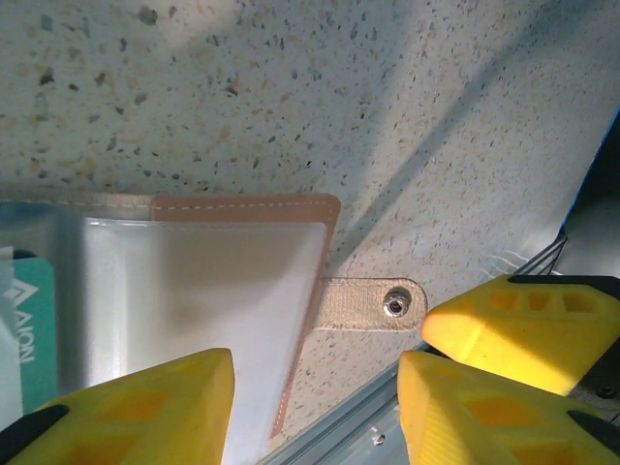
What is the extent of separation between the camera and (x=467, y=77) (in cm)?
17.2

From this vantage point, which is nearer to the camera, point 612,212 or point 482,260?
point 482,260

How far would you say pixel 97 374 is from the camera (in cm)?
9.4

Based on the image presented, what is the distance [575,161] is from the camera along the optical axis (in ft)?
1.320

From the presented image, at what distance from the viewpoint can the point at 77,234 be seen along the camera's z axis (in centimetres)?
8.1

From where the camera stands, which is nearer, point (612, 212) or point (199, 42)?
point (199, 42)

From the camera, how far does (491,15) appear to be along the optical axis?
164 mm

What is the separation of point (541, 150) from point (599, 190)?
300mm

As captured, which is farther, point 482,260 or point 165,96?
point 482,260

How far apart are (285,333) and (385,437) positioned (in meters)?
0.233

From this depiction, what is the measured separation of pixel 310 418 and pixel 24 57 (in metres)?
0.202

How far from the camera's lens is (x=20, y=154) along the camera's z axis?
0.071 meters

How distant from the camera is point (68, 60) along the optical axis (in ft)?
0.228

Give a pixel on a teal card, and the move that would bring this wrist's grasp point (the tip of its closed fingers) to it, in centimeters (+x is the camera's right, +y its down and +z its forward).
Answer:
[29, 334], offset (-5.6, -1.4, -2.1)

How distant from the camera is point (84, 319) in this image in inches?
3.44

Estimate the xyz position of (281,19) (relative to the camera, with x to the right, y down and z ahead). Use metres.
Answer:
(-0.007, -0.054, 0.096)

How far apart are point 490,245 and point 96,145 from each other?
0.303 m

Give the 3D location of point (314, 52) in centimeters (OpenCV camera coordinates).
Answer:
(0.1, -5.1, 10.7)
